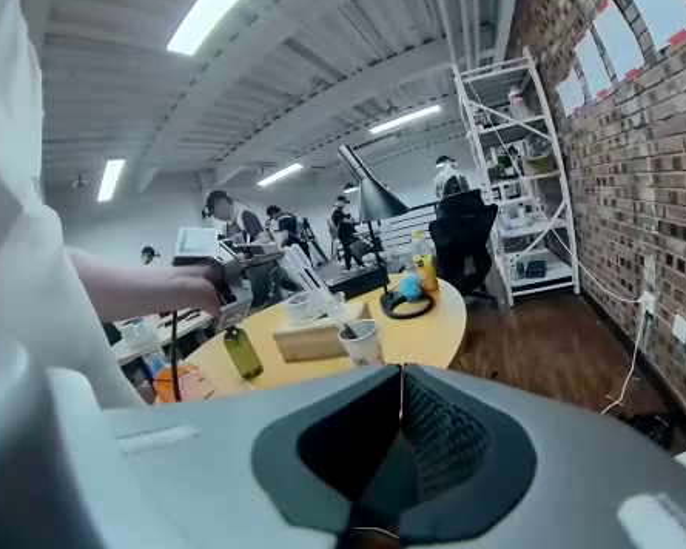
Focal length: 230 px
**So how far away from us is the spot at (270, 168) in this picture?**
4762mm.

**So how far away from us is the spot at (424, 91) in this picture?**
3013mm.

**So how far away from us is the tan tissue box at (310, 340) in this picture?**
550mm.

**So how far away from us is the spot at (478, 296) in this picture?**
1812mm.

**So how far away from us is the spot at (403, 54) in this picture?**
2145mm.

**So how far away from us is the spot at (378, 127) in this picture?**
3321mm.

